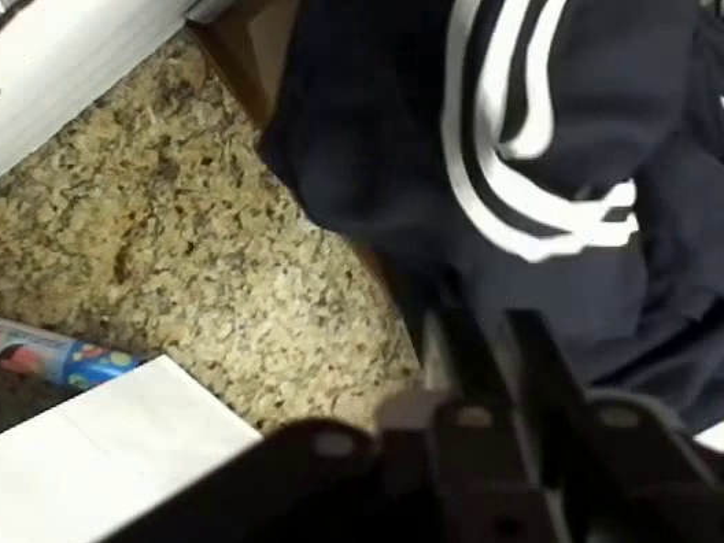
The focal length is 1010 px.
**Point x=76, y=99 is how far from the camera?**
64.9 centimeters

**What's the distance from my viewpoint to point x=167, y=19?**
62.4 centimeters

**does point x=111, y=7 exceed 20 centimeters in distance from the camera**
yes

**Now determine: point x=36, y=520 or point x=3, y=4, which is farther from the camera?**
point x=3, y=4

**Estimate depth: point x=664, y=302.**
55.7 centimeters

